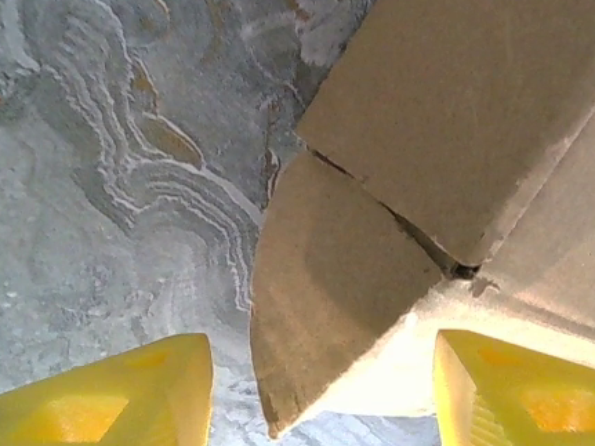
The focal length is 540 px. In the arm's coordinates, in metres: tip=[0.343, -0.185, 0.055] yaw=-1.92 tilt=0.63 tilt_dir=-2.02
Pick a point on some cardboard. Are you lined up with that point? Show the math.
Cardboard: at (533, 104)
Where the gripper would land if lowered straight down: (215, 245)
Error right in the image ≈ 0.035 m
Error up in the image ≈ 0.041 m
Image right, in the arm's axes = (cos(yaw), sin(yaw)) = (cos(-1.92), sin(-1.92)) = (-0.342, -0.940)
Image up, in the arm's axes = (-sin(yaw), cos(yaw)) = (0.940, -0.342)
Move = error right × image right + error up × image up = 0.035 × (-0.342, -0.940) + 0.041 × (0.940, -0.342) = (0.027, -0.047) m
New position = tip + move = (0.343, -0.185) + (0.027, -0.047) = (0.370, -0.232) m
Distance to move = √(0.027² + (-0.047)²) = 0.054 m
Lined up (within 0.02 m)? 0.054 ≥ 0.02, so no
